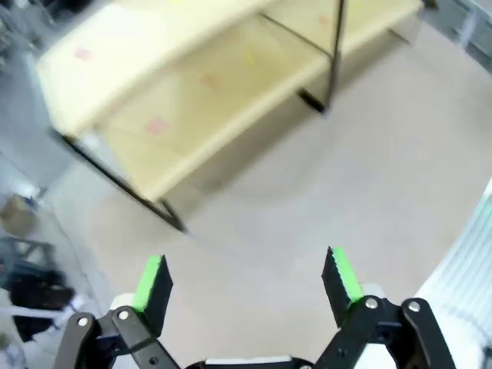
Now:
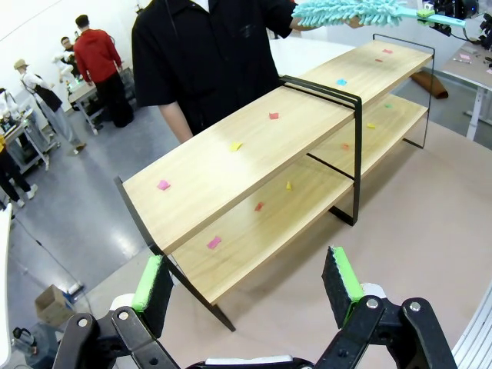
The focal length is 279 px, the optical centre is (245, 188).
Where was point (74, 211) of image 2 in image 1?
[31, 111]
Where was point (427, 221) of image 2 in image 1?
[411, 122]
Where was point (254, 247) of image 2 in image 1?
[203, 130]
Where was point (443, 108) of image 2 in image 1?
[432, 18]
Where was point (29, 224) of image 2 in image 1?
out of view
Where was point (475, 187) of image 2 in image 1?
[465, 99]
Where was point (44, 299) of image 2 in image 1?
[7, 211]
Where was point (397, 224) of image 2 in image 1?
[376, 120]
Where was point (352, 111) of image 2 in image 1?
out of view
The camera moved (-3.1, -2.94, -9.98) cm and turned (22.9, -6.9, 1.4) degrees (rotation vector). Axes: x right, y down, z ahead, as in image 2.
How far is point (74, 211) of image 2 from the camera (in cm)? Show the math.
Match in image 1: (31, 111)
Lens distortion: too large to triangulate
Depth ≈ 246.5 cm
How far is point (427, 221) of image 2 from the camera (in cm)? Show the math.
Match in image 1: (411, 122)
Lens distortion: too large to triangulate
Depth ≈ 62.7 cm
